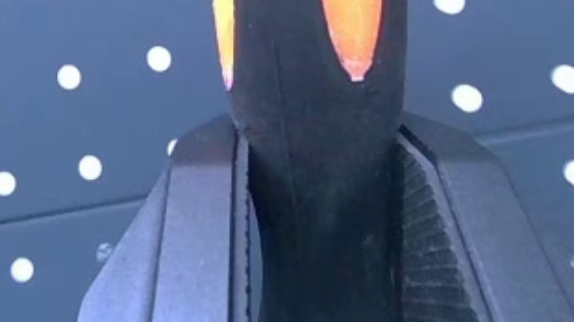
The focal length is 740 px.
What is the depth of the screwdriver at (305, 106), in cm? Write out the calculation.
Physical size ≈ 2.0 cm
Endpoints: (232, 112), (400, 100)
Size in the image = √((400 − 232)² + (112 − 100)²) = 168 px
Distance = focal length × physical size ÷ size in the image = 740 × 2.0 ÷ 168 = 8.8 cm
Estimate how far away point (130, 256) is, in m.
0.069
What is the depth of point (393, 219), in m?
0.088
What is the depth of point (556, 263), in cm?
6.7
